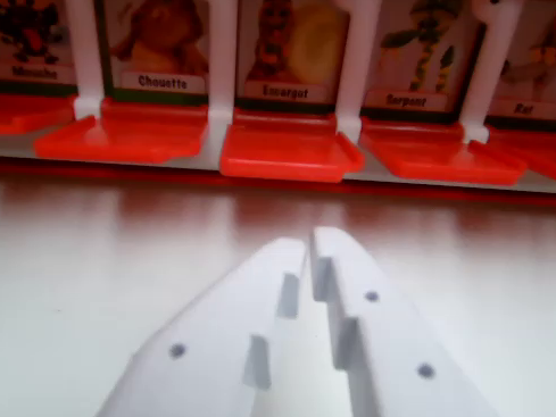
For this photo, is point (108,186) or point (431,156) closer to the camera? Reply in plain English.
It's point (431,156).
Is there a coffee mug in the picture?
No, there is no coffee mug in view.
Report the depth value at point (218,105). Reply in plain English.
It's roughly 9.5 centimetres from the lens.
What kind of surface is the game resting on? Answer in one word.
Table
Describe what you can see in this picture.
A white gripper points toward a row of animal cards with French names, standing behind red plastic flaps.
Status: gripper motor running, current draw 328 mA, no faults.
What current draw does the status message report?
The reported current draw is 328 mA.
